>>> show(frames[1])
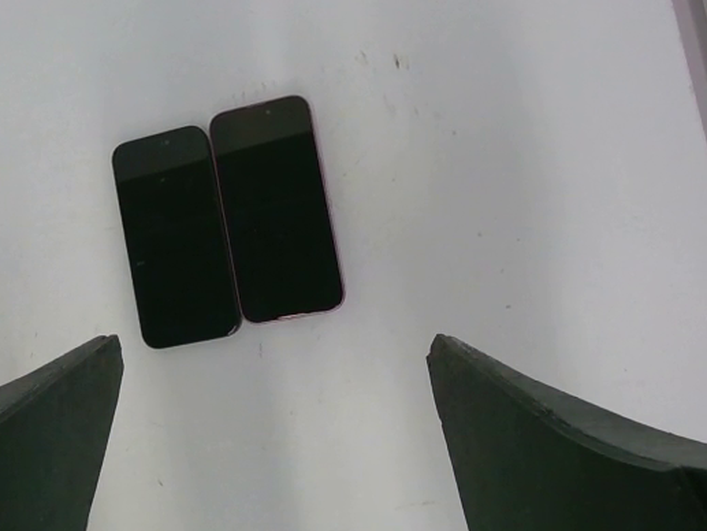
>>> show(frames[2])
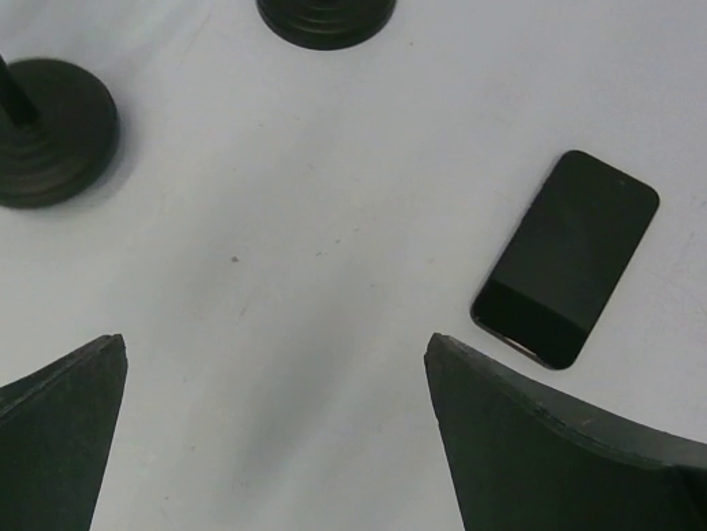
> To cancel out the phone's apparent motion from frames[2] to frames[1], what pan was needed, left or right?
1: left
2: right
1
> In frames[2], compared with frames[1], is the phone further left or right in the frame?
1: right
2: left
1
